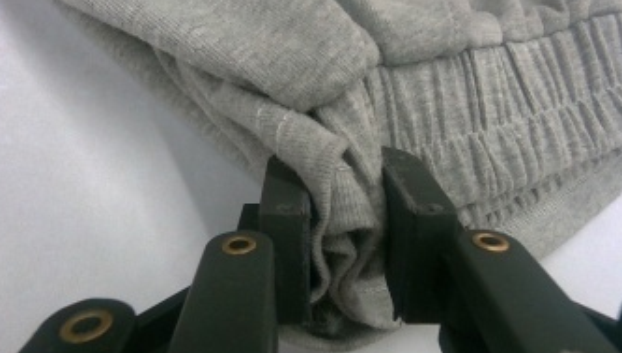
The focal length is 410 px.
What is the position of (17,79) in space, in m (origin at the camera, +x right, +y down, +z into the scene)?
(-0.081, -0.027, 0.112)

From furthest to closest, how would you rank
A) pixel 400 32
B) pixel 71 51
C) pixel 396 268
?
pixel 71 51 > pixel 400 32 > pixel 396 268

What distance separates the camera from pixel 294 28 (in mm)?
92

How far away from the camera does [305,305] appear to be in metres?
0.074

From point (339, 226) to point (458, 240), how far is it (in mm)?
23

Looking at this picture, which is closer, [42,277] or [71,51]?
[42,277]

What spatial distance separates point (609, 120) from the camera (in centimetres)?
12.3

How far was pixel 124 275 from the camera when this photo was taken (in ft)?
0.327

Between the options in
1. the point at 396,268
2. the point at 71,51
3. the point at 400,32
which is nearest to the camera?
the point at 396,268

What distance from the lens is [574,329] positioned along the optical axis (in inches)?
1.96

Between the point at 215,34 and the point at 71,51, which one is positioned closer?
the point at 215,34

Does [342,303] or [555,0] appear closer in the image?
[342,303]

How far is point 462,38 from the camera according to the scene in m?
0.103

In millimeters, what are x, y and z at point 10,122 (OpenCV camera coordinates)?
(-80, -14, 107)

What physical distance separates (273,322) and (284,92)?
45mm

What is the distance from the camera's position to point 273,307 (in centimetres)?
6.1

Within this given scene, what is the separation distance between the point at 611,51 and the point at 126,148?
0.495 feet

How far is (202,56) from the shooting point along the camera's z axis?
0.084 metres

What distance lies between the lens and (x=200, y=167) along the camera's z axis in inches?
4.62

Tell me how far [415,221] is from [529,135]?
0.210 feet

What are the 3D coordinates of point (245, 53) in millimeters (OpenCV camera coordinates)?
(-13, -25, 84)

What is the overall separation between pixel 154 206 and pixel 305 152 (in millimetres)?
52

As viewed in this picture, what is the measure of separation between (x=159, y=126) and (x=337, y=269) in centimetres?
7.0
